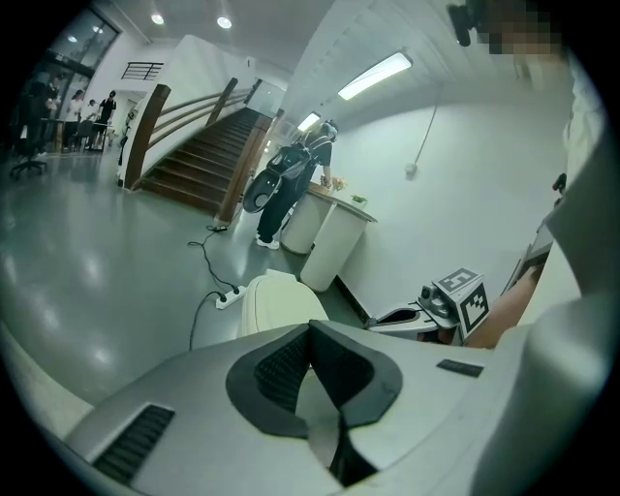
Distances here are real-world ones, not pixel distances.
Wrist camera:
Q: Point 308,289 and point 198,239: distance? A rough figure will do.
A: Approximately 1.2 m.
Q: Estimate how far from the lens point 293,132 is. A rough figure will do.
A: Approximately 3.8 m.
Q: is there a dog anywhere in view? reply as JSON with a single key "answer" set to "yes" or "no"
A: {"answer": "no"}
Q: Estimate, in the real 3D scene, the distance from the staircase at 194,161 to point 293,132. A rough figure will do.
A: Approximately 3.3 m.
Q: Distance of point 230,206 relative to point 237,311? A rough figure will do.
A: Approximately 1.3 m.
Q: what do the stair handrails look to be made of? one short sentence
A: They look like they're made of brown wood.
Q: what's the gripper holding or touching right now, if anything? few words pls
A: nothing, as far as visible
